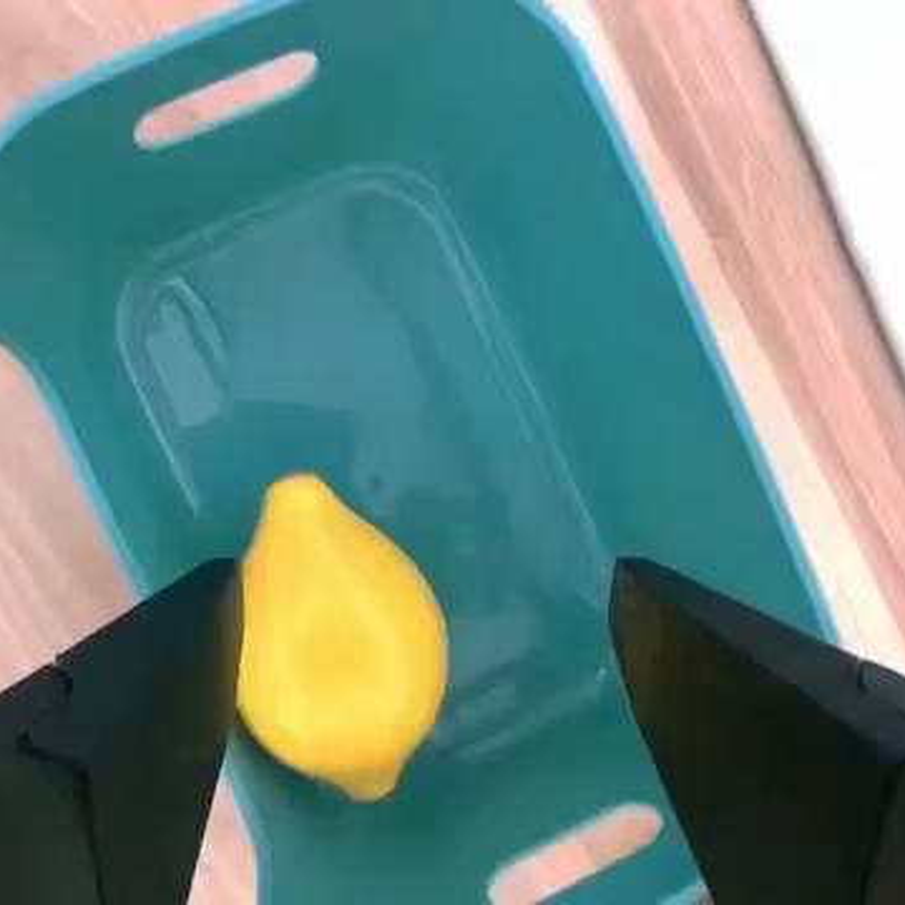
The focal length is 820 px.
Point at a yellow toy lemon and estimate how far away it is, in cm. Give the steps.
Pixel: (345, 649)
Edges: (340, 787), (347, 508)
Apparent size = √((347 - 340)² + (787 - 508)²) = 279 px
True size ≈ 5.0 cm
Distance = focal length · true size / apparent size = 820 · 5.0 / 279 = 14.7 cm
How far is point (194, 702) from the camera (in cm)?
8.5
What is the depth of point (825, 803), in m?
0.07
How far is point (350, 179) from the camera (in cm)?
17.9
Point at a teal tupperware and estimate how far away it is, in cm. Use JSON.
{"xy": [350, 290], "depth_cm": 18.1}
